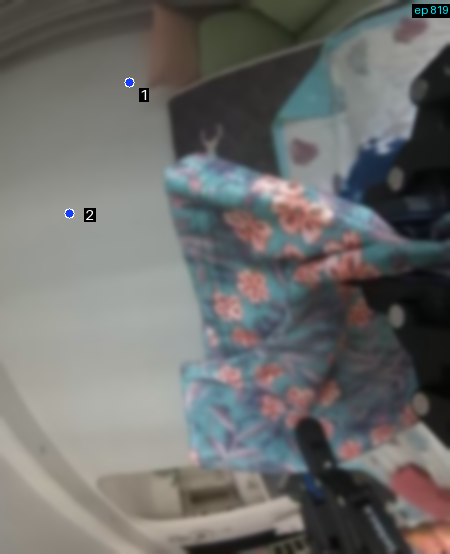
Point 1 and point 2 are 0.69 meters apart.
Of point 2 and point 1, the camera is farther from point 2.
